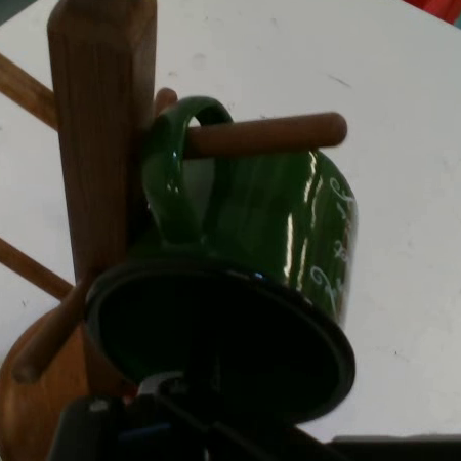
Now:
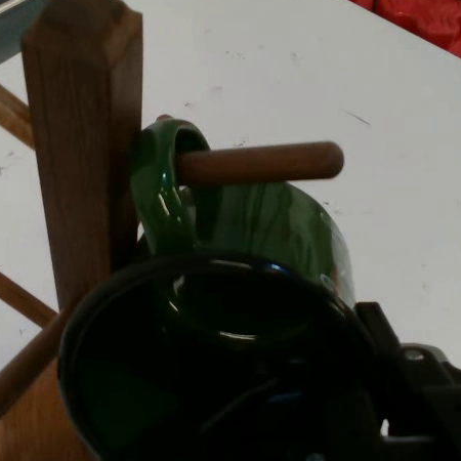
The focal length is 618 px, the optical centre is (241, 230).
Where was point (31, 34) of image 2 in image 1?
[58, 21]
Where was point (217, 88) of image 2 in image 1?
[200, 56]
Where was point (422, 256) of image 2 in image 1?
[407, 214]
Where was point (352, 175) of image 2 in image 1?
hidden
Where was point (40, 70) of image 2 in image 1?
[65, 55]
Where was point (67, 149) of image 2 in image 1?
[89, 128]
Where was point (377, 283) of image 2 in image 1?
[365, 242]
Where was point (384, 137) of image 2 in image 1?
[366, 99]
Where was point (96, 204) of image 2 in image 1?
[116, 178]
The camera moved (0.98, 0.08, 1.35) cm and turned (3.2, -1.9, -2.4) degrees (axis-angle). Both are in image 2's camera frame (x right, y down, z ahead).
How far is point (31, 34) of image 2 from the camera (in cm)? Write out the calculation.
Same point in image 1: (58, 21)
Lens distortion: small
With the camera's turn undone = (58, 21) rotated by (-3.2, 1.9, 2.4) degrees = (91, 54)
Shift in x = 91 - 31 = 60 px
Pixels from centre = 91 - 241 = -150 px
Depth = (focal length × move right - pixels from centre × move ahead) / shift = (618 × 0.98 - (-150) × 1.35) / 60 = (605.64 - (-202.5)) / 60 = 808.14 / 60 = 13.5 cm
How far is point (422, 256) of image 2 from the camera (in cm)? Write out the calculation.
Same point in image 1: (407, 214)
Lens distortion: small
With the camera's turn undone = (407, 214) rotated by (-3.2, 1.9, 2.4) degrees = (429, 256)
Shift in x = 429 - 422 = 7 px, too small to triangulate
Depth by eye ≈ 51.3 cm
